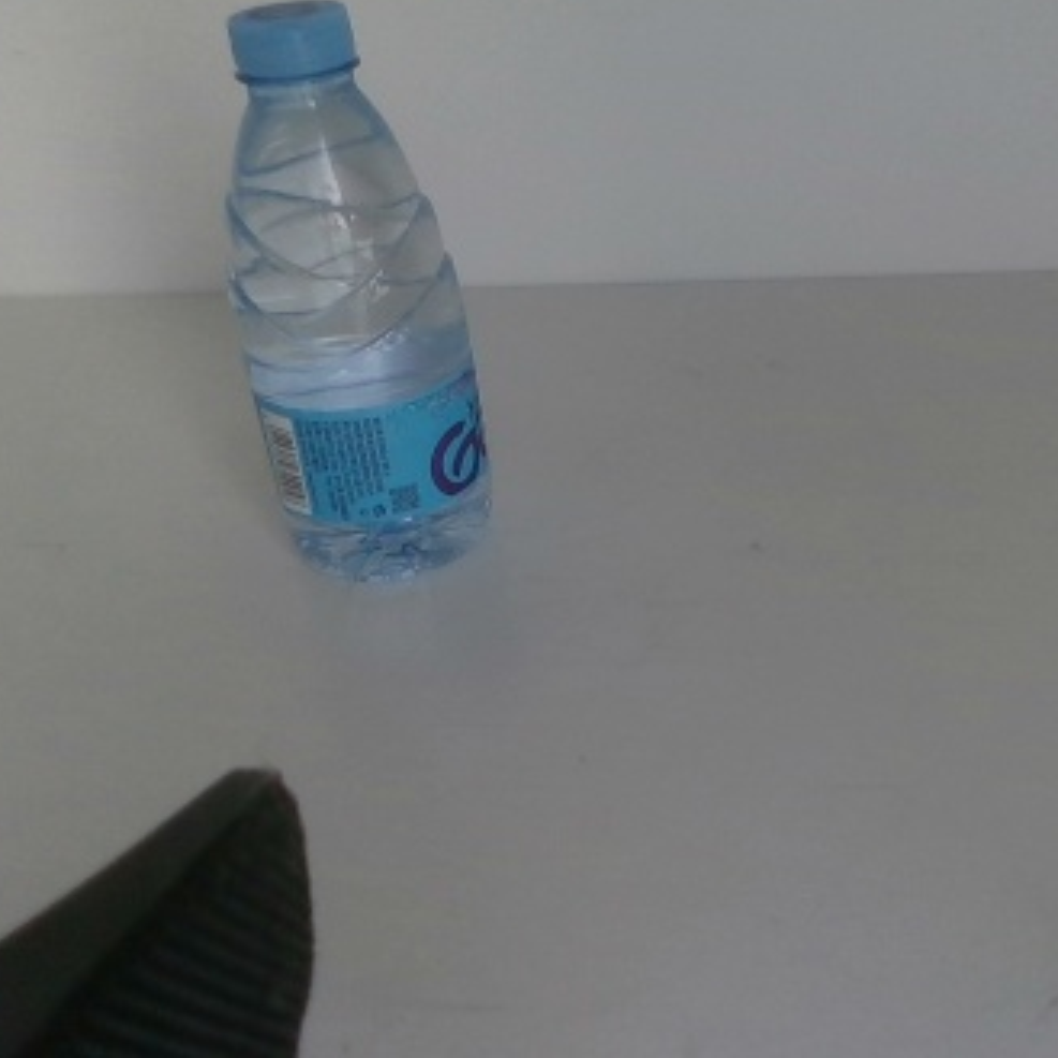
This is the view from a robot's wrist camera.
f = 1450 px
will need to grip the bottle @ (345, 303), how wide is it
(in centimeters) 6 cm
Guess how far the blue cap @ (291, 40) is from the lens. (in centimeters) 37 cm
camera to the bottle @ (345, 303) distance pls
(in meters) 0.39 m
